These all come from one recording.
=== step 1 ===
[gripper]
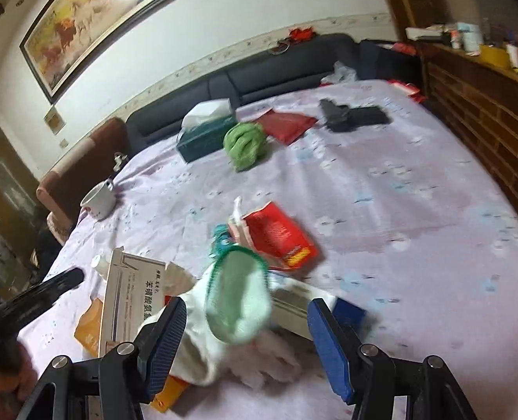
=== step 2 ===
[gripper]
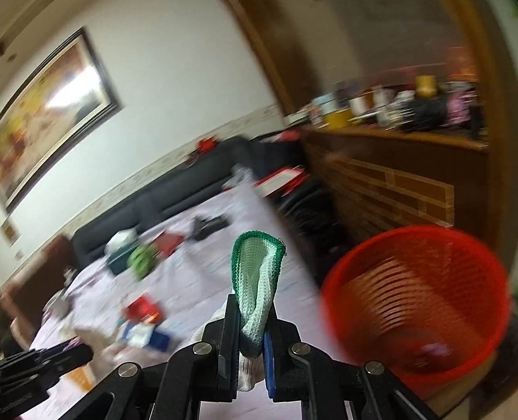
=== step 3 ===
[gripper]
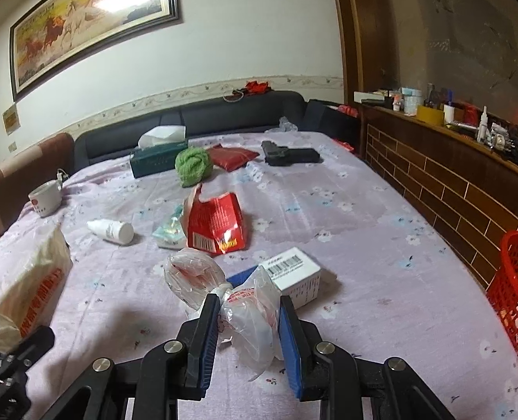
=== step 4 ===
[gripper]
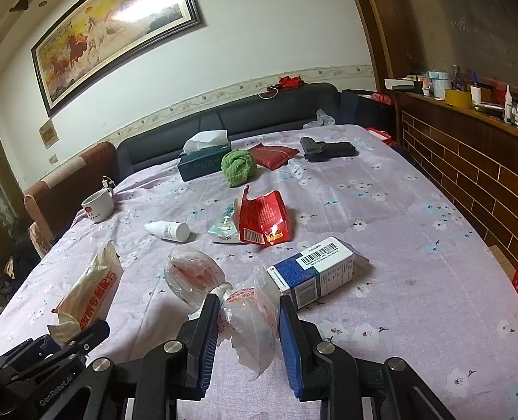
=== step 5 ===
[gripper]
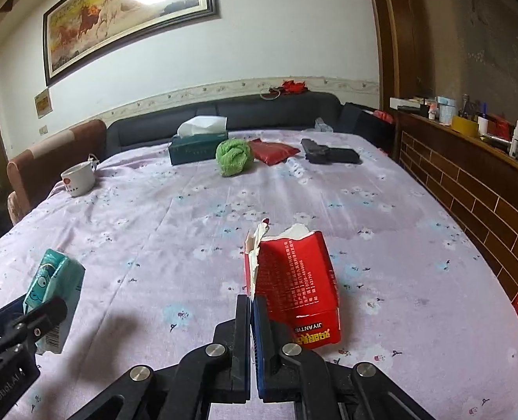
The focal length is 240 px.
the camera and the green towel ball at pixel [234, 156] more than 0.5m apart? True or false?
false
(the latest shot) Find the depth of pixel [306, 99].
1.463m
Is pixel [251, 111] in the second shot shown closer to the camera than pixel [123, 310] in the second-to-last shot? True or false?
false
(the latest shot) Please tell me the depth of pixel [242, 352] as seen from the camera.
0.073m
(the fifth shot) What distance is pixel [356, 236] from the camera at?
0.256m
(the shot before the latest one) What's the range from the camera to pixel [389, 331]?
0.159m
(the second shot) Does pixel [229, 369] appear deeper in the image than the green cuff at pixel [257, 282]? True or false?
false
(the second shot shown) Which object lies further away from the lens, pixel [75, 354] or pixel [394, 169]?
pixel [394, 169]
